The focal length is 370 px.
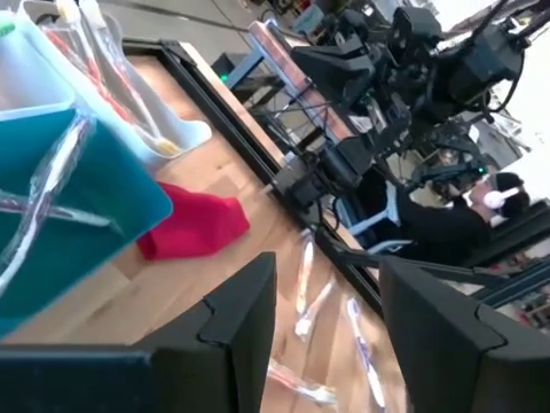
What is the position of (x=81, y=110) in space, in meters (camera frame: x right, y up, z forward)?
(-0.170, 0.085, 0.335)

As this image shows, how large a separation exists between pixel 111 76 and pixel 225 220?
0.693ft

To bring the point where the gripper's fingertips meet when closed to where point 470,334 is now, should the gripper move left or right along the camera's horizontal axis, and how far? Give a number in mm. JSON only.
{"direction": "right", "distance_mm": 17}

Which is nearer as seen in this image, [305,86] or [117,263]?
[117,263]

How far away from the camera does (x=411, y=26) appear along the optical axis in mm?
357

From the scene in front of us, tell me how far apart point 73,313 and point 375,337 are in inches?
20.41

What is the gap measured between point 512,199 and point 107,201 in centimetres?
204.3

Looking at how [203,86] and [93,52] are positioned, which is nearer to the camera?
[93,52]

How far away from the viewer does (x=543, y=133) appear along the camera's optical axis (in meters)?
4.668

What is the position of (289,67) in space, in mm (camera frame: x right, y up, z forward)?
(63, 596, 1591)

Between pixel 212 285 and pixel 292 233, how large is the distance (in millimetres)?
253

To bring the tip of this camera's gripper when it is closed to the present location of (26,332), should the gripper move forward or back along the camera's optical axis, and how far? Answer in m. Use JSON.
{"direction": "forward", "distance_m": 0.159}

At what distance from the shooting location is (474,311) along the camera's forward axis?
0.068 meters

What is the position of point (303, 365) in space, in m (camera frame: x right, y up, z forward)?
(0.036, -0.201, 0.465)

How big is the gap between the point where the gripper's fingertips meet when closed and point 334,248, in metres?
0.606

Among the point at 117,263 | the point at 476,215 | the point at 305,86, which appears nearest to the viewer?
the point at 117,263

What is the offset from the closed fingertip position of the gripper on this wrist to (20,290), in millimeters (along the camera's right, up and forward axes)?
(-203, -42, 170)

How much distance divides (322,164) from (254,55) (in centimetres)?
114.0

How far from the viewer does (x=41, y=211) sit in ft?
0.908

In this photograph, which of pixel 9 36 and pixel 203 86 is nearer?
pixel 9 36

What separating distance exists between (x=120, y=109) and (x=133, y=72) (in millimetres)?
76

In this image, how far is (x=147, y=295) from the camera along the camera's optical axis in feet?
1.179

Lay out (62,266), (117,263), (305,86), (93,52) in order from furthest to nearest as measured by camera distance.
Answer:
(305,86)
(93,52)
(117,263)
(62,266)

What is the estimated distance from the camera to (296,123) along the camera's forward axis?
3153 millimetres

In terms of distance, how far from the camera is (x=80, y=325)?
297 mm

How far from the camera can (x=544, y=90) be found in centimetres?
461.5

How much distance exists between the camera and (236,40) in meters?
4.349
